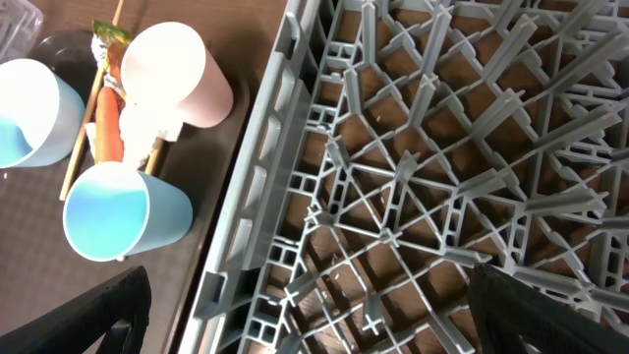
If the wrist turned the camera away from the orange carrot, would it be turning right or left?
Right.
Someone directly in front of the camera, looking back at it, wants to face the orange carrot. Should they turn left or right?
Right.
After a horizontal flip of this photo, the gripper would be on which side of the light-blue cup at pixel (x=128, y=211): right or left?
Left.
